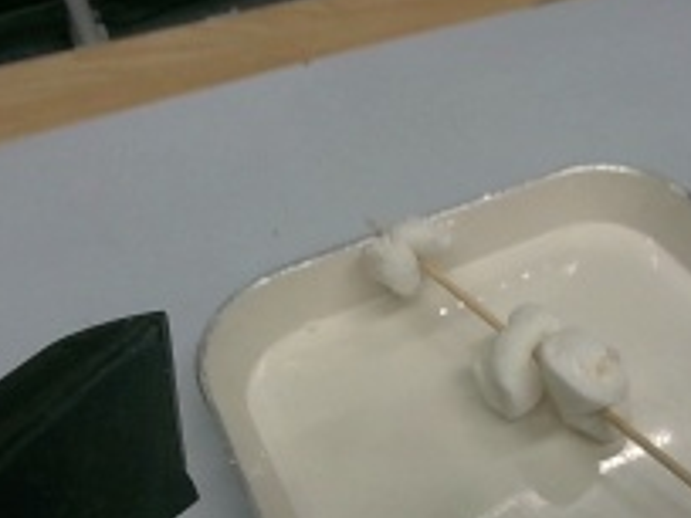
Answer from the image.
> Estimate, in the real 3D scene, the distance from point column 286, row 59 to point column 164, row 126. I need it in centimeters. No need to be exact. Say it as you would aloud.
nine centimetres
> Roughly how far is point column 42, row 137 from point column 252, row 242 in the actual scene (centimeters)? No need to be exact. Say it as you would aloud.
ten centimetres
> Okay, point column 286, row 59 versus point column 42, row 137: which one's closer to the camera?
point column 42, row 137
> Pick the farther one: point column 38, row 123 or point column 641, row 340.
point column 38, row 123
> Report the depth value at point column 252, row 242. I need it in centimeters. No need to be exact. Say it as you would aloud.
twenty-four centimetres
